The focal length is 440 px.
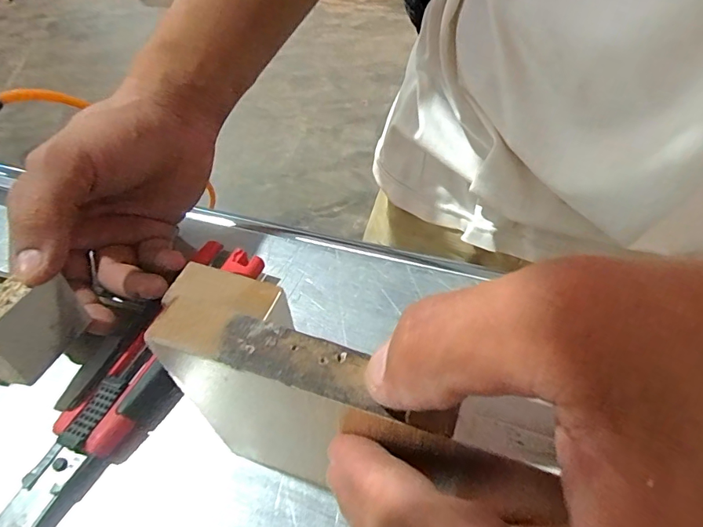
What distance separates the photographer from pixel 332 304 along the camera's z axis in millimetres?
257

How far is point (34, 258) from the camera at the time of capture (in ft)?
0.643

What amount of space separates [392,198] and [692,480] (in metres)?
0.390

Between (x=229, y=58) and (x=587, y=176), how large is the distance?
237 mm

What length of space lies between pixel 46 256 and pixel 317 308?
0.421 ft

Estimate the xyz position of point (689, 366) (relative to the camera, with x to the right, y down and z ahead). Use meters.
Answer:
(0.050, 0.015, 0.063)

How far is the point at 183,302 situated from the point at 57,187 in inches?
4.60

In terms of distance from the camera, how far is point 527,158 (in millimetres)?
313

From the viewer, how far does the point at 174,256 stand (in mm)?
250

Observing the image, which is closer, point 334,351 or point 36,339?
point 334,351

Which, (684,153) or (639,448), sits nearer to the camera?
(639,448)

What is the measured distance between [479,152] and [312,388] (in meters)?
0.300

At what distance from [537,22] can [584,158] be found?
8.8cm

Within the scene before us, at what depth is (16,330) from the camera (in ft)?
0.639

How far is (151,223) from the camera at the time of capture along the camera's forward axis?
0.908 feet

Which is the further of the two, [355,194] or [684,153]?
[355,194]

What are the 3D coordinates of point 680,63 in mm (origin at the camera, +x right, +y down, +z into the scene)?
(145, -88, 186)

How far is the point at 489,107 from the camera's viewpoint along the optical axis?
0.316 m

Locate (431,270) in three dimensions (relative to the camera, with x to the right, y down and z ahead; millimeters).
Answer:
(50, 5, 272)

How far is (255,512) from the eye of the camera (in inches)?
7.46

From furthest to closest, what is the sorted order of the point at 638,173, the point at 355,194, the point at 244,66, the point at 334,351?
the point at 355,194
the point at 244,66
the point at 638,173
the point at 334,351

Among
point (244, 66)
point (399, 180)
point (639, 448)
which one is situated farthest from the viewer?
point (399, 180)

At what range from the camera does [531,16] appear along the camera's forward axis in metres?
0.239
